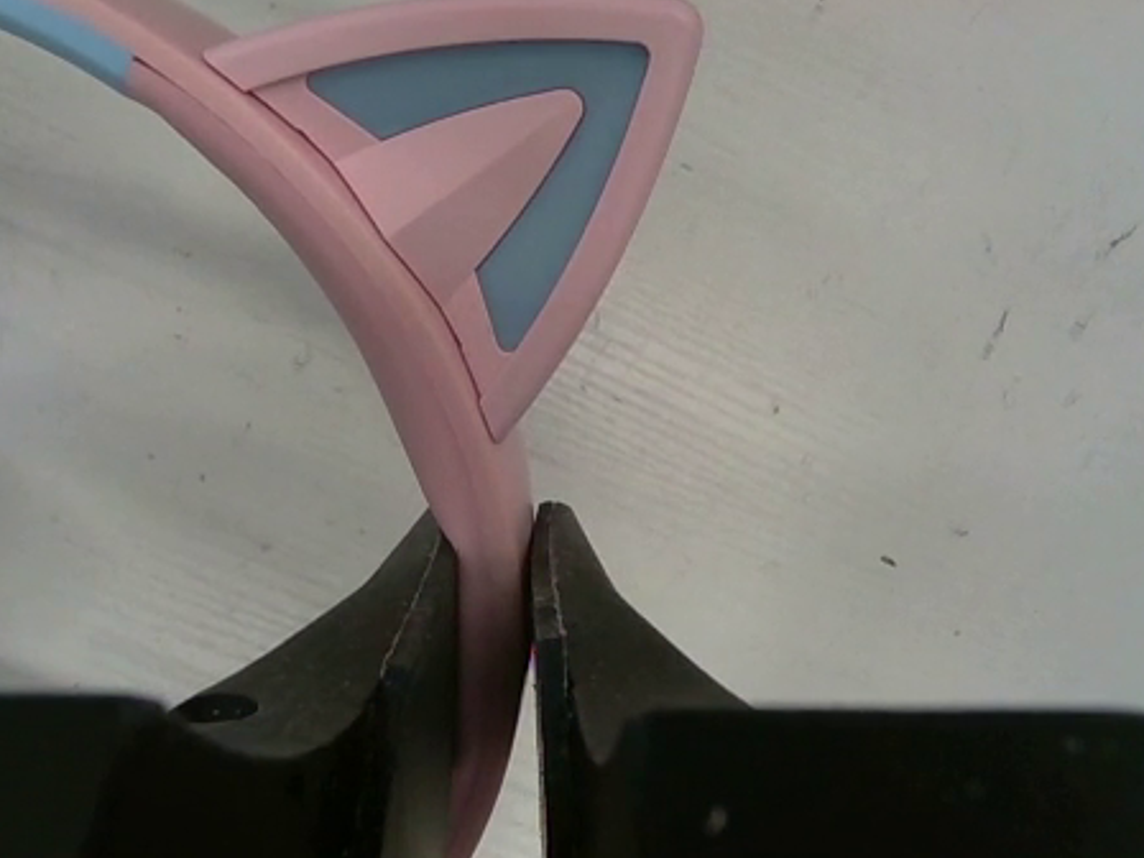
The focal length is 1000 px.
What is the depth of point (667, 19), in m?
0.102
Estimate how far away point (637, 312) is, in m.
0.264
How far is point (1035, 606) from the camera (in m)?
0.273
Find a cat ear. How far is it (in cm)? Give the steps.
Pixel: (496, 128)
Endpoints: (379, 226), (676, 0)
Size in pixels = √((676 − 379)² + (226 − 0)²) = 373 px
Physical size ≈ 3.9 cm
Distance = focal length × physical size / size in pixels = 1000 × 3.9 / 373 = 10.5 cm
